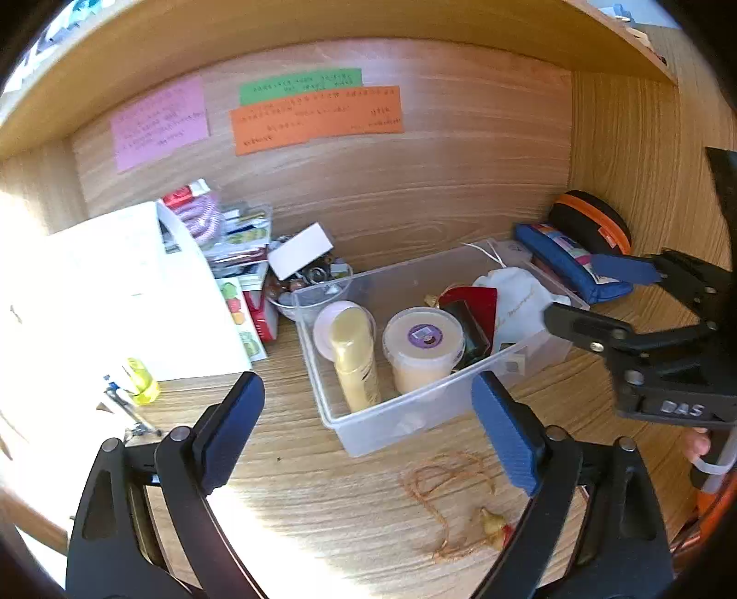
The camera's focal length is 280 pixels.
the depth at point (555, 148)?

about 350 mm

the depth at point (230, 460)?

about 71 mm

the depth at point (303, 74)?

about 246 mm

